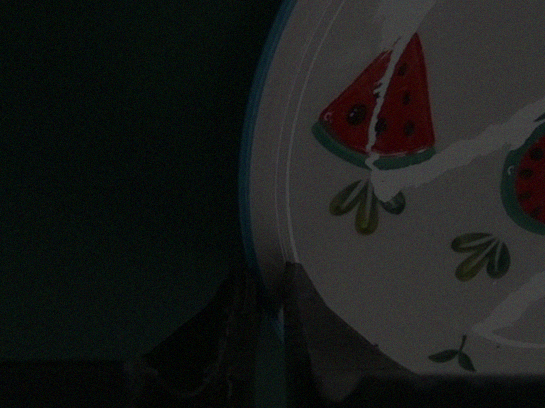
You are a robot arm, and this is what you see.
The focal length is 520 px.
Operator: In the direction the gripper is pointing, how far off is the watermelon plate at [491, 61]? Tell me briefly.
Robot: About 33 mm, forward only.
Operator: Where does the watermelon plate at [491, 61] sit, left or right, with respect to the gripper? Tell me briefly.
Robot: Easy: right.
